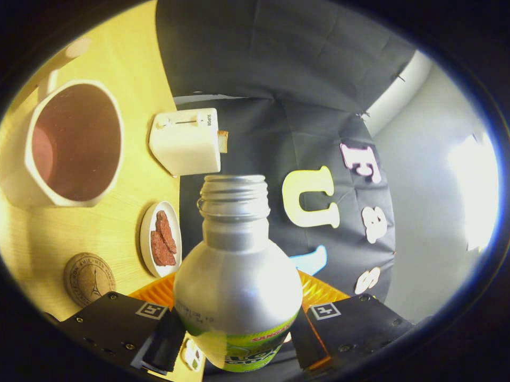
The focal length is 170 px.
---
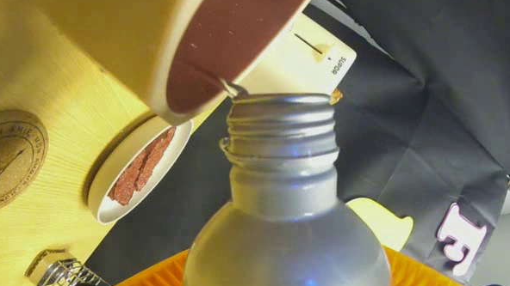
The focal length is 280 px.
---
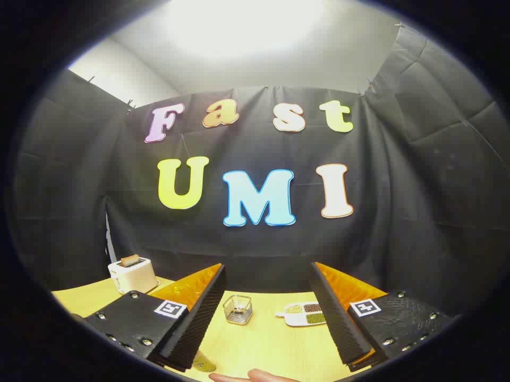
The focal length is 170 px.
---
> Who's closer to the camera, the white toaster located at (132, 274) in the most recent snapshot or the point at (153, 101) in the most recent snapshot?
Pretty sure it's the white toaster located at (132, 274) in the most recent snapshot.
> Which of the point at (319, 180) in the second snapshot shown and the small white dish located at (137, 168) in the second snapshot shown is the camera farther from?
My answer is the small white dish located at (137, 168) in the second snapshot shown.
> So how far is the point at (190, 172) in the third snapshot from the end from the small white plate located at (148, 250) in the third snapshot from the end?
330 mm
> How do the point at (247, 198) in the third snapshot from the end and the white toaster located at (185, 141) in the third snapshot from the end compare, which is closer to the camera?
Going with the point at (247, 198) in the third snapshot from the end.
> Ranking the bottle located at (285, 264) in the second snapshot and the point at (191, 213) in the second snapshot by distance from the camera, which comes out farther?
The point at (191, 213) in the second snapshot.
